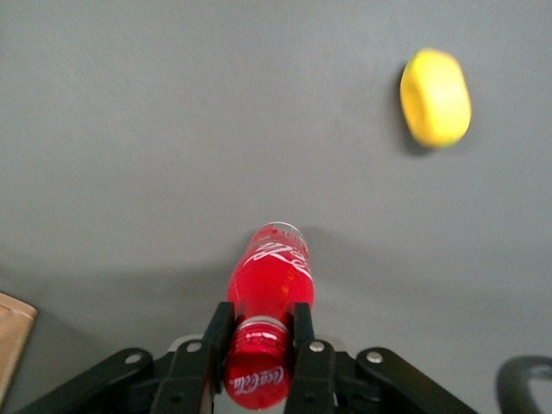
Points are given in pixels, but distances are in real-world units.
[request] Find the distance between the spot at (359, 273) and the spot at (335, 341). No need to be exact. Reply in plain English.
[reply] approx 8 centimetres
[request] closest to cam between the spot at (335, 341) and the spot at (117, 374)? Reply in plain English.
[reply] The spot at (117, 374), I think.
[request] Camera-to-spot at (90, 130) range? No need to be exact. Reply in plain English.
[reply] 33 centimetres or so.
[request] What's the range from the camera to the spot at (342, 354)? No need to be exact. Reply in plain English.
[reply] Roughly 11 centimetres from the viewpoint.
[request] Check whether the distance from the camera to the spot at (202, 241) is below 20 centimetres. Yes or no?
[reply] No
